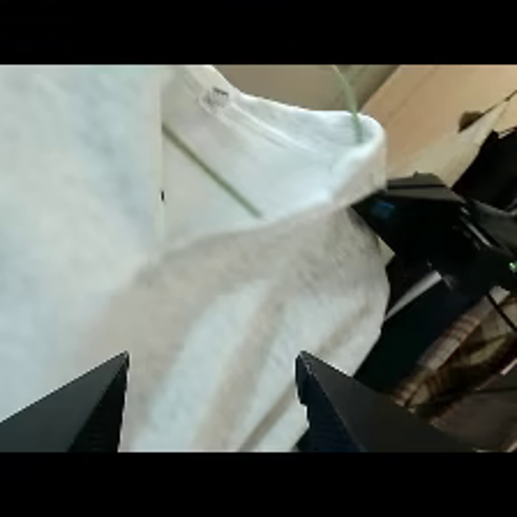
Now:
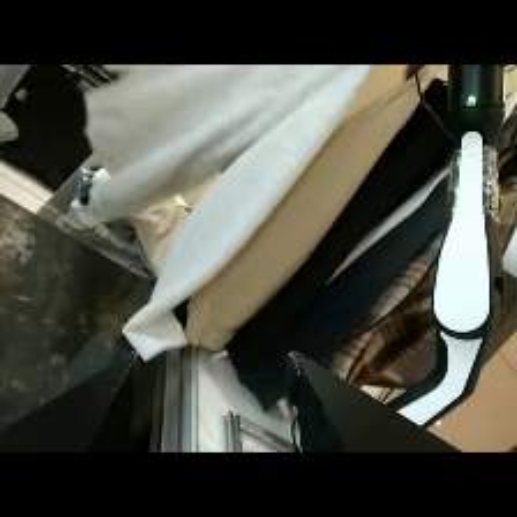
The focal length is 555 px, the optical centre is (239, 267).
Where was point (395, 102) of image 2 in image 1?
[453, 153]
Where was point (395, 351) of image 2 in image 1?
[440, 405]
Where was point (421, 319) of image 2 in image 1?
[469, 372]
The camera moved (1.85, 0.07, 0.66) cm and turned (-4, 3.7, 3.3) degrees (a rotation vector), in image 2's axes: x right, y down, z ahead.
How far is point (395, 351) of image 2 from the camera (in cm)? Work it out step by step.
Match in image 1: (440, 405)
Lens distortion: small
Without the rotation = (440, 405) rotated by (4, -3.7, -3.3) degrees = (404, 352)
Disparity in x = 404 - 395 = 9 px, too small to triangulate
Depth by eye: about 86.5 cm
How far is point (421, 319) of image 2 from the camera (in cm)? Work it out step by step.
Match in image 1: (469, 372)
Lens distortion: small
Without the rotation = (469, 372) rotated by (4, -3.7, -3.3) degrees = (430, 318)
Disparity in x = 430 - 421 = 9 px, too small to triangulate
Depth by eye: about 84.0 cm
